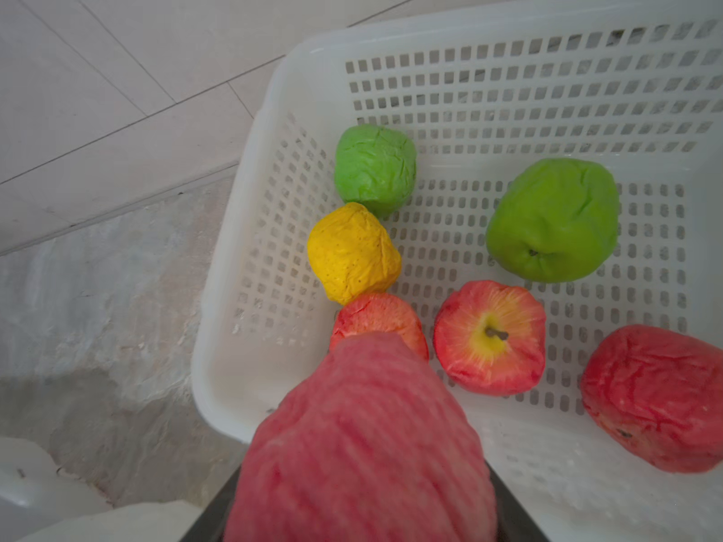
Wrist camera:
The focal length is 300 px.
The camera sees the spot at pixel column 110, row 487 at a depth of 30.9 centimeters.
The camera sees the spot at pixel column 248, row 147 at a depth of 22.6 centimeters.
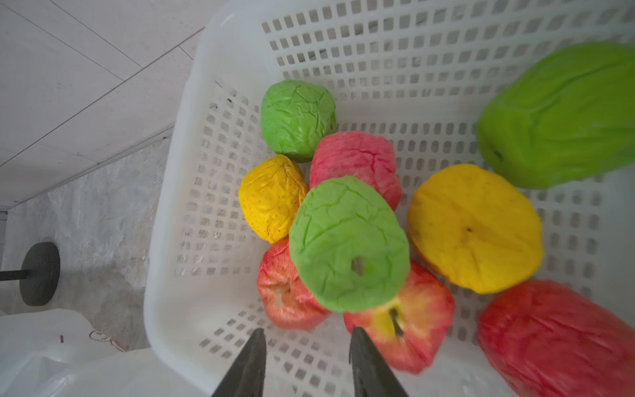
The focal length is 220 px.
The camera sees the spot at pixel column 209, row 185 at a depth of 20.3 centimeters.
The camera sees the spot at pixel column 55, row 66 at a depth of 24.4 centimeters.
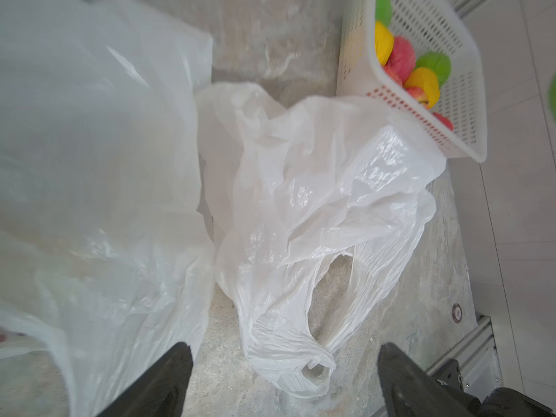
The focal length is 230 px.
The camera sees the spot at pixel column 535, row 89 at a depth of 48.2 centimeters.
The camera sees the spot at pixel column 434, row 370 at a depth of 42.9 centimeters.
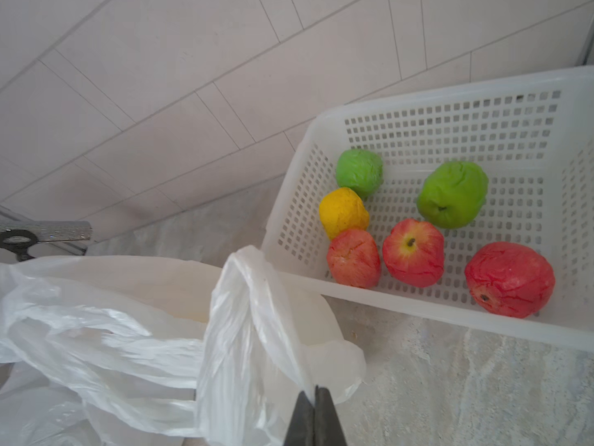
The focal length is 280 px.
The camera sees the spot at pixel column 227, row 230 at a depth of 58.2 centimeters.
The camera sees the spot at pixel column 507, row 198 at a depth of 34.1 centimeters.
